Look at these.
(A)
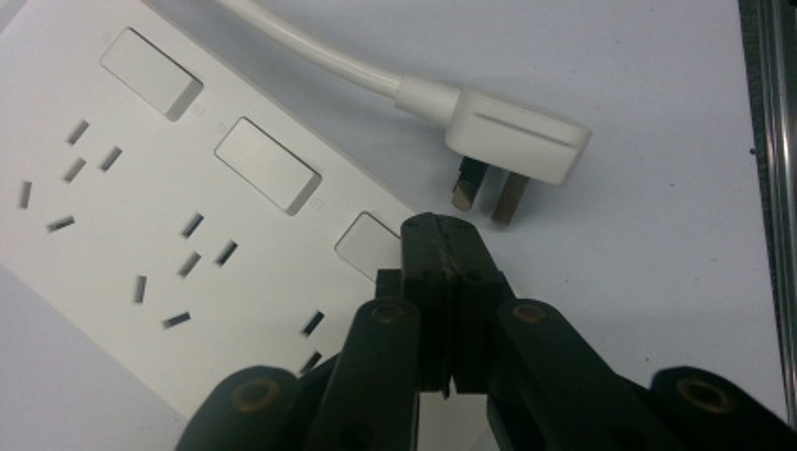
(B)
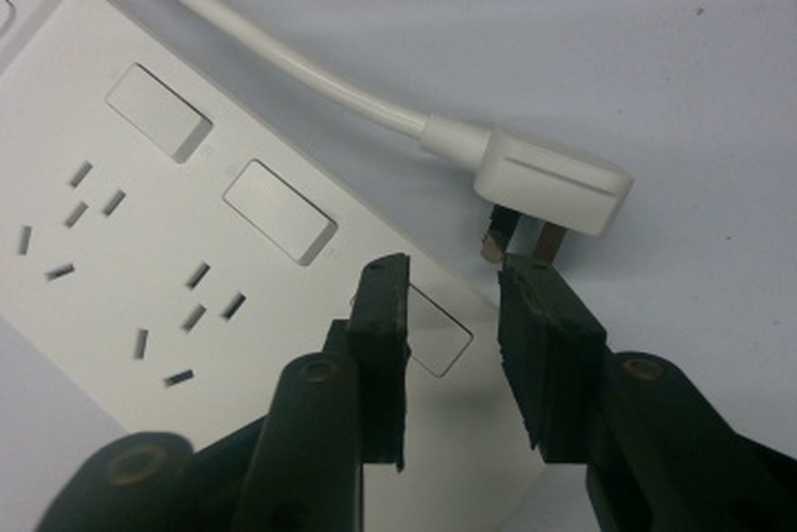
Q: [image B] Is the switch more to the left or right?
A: Left.
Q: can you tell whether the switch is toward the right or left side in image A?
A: Left.
